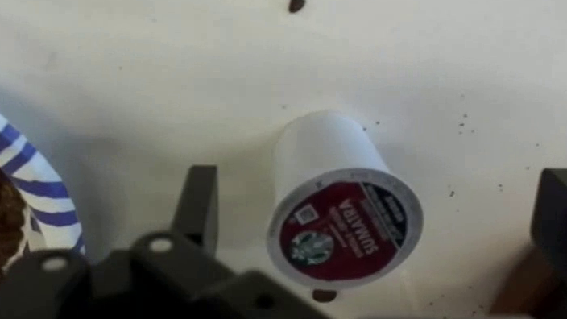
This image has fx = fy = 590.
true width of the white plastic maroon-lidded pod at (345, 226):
4.5 cm
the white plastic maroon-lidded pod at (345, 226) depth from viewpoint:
18.3 cm
